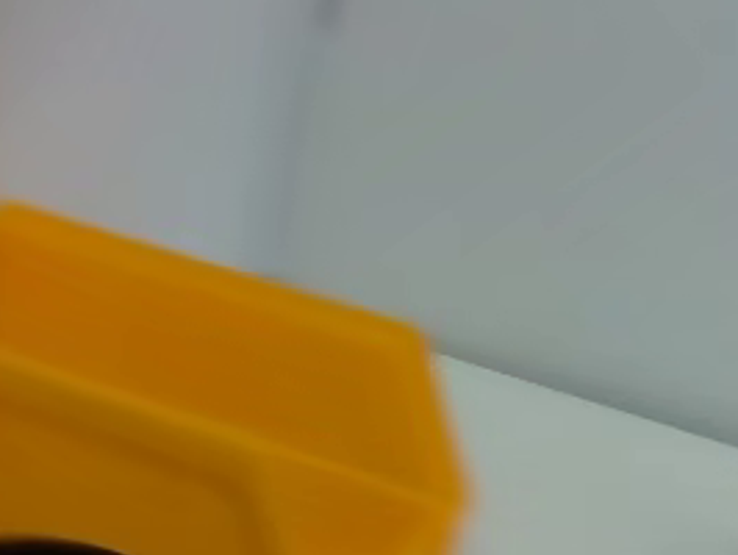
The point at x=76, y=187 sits 732 millimetres from the camera.
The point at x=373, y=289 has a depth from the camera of 963 millimetres.
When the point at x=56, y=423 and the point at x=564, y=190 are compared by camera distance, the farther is the point at x=564, y=190.
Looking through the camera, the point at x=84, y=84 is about 713 millimetres away.
